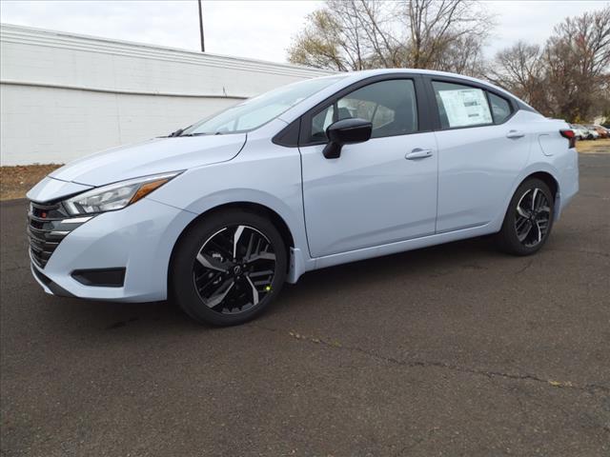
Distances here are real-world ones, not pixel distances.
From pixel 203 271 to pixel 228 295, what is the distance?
0.75ft

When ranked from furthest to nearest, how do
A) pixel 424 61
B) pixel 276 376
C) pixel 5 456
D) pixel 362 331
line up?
pixel 424 61 > pixel 362 331 > pixel 276 376 > pixel 5 456

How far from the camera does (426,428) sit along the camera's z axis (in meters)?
1.92

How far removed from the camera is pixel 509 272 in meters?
3.81

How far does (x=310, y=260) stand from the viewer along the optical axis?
10.3ft

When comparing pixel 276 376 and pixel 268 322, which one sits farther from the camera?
pixel 268 322

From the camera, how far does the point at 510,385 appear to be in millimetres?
2205

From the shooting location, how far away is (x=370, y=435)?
189 centimetres

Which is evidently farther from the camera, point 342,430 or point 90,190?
point 90,190

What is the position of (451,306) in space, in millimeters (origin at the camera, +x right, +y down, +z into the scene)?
(958, 509, 3170)

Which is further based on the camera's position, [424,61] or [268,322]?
[424,61]

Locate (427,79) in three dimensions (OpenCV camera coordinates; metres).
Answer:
(0.94, -1.14, 3.70)

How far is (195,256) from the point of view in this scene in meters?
2.72

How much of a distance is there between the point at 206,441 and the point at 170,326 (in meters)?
1.22

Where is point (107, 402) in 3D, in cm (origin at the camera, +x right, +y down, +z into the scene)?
(-90, 79, 221)

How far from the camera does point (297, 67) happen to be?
2011 centimetres

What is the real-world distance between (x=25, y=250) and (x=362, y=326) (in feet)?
13.1

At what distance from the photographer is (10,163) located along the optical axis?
12867 millimetres

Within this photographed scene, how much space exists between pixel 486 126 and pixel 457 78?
45cm

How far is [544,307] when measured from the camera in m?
3.11

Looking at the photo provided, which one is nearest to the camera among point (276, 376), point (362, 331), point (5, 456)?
point (5, 456)

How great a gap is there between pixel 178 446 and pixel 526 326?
2.04 meters

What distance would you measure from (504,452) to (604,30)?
64.6 metres
